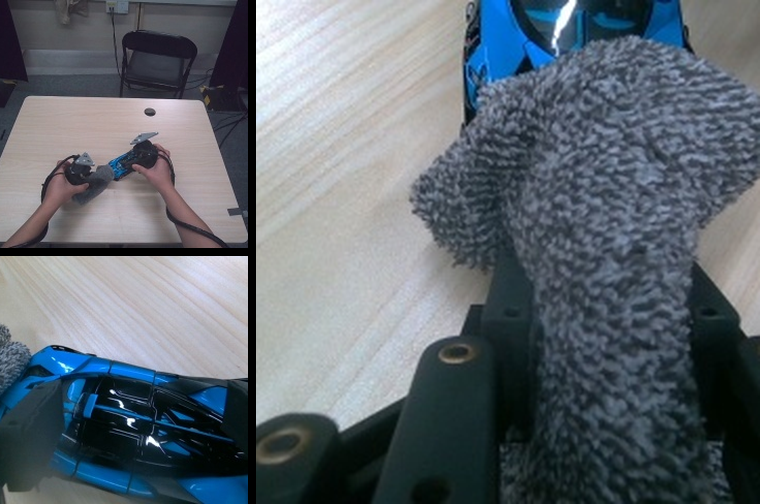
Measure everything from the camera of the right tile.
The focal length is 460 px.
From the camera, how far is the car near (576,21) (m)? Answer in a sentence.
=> From the viewpoint of this photo, the car near (576,21) is 0.122 m away.
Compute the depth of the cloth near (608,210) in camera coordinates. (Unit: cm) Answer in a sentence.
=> Measured from the camera, the cloth near (608,210) is 6.9 cm away.
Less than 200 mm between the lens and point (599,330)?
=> yes
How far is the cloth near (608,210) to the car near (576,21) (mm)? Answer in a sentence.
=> The cloth near (608,210) and the car near (576,21) are 78 mm apart.
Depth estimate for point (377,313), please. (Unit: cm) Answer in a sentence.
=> Looking through the camera, point (377,313) is about 11.8 cm away.
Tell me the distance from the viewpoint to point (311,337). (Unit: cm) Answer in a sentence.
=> The z-distance from the camera to point (311,337) is 11.5 cm.
